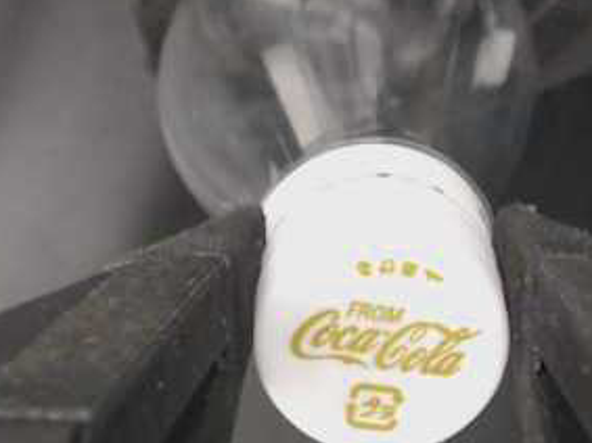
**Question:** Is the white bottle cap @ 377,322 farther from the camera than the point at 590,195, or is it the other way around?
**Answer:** the point at 590,195

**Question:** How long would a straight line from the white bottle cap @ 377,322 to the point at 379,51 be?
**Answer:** around 4.8 centimeters

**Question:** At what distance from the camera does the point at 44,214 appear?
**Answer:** around 35.6 centimeters

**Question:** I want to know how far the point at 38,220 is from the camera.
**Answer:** around 35.7 centimeters

